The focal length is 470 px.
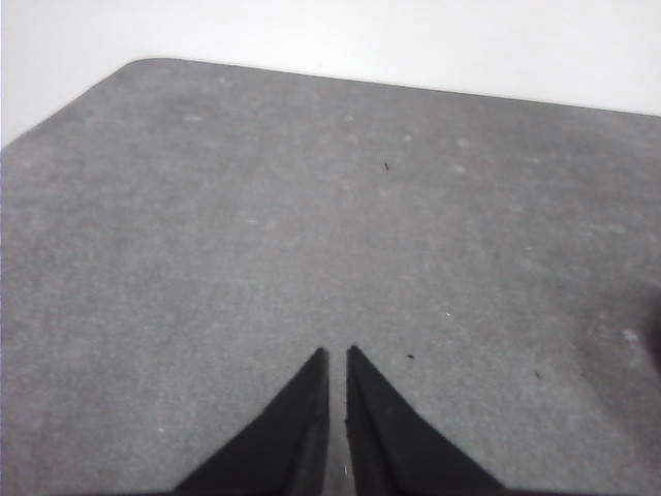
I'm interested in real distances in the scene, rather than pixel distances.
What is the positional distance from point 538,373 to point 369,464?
0.704ft

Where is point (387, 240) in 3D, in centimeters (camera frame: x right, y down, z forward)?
(3.8, -0.6, 36.1)

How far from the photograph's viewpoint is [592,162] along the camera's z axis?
1.752 feet

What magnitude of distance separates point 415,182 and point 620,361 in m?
0.230

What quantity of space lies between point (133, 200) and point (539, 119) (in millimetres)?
524

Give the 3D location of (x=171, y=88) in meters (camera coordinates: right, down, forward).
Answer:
(-0.204, -0.197, 0.578)

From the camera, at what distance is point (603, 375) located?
27.4cm

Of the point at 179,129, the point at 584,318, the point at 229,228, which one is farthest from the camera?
the point at 179,129

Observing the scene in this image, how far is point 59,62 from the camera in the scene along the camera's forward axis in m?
0.668

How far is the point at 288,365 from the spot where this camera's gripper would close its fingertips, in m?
0.138

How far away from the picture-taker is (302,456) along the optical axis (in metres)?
0.083

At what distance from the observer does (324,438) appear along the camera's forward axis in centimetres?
11.0

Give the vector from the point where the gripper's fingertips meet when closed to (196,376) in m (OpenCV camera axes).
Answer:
(-0.074, 0.036, 0.119)

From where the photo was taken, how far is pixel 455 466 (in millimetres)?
72

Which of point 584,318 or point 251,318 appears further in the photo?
point 584,318

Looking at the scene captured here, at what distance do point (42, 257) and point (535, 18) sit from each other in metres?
0.649

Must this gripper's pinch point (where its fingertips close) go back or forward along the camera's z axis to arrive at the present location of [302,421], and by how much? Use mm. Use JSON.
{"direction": "back", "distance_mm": 37}

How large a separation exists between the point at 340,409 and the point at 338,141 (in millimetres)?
334

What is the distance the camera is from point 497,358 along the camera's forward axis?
276mm

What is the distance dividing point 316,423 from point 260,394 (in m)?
0.152

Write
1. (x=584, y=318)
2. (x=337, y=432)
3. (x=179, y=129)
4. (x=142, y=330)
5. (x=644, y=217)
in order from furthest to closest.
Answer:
(x=179, y=129) → (x=644, y=217) → (x=584, y=318) → (x=142, y=330) → (x=337, y=432)

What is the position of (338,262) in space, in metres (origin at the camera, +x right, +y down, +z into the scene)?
(0.000, 0.010, 0.330)

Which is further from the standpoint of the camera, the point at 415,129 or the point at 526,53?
the point at 526,53

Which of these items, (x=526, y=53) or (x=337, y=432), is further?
(x=526, y=53)

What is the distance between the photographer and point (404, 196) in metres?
0.422

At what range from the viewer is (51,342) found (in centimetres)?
24.9

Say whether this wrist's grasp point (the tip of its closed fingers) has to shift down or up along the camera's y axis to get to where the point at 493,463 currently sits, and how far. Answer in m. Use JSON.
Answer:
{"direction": "down", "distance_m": 0.072}
